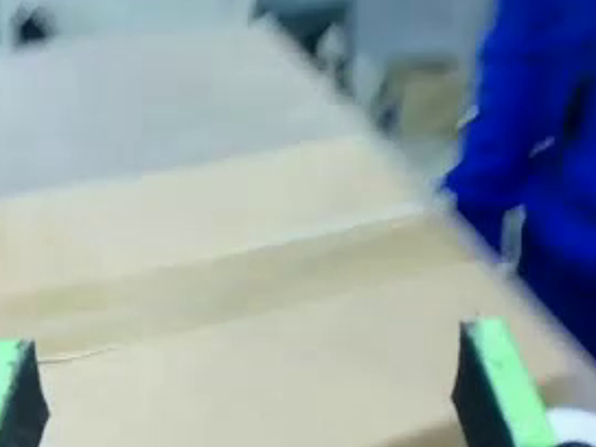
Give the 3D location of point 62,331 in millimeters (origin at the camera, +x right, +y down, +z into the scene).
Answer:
(-116, 56, 385)

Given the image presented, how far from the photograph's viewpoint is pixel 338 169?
1.725ft

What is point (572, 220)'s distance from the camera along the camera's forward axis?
51.9cm

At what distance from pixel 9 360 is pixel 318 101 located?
2.224ft

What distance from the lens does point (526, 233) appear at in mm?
573

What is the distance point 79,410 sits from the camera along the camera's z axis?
34.4cm

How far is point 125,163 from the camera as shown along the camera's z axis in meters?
0.696

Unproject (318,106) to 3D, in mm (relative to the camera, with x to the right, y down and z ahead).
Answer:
(22, -115, 784)

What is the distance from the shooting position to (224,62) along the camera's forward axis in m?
0.879

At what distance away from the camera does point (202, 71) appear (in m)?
0.857

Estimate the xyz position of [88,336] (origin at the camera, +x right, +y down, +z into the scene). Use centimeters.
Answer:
(-10.2, 5.7, 38.2)

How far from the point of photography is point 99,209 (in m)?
0.469

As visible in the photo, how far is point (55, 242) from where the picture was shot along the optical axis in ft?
1.446
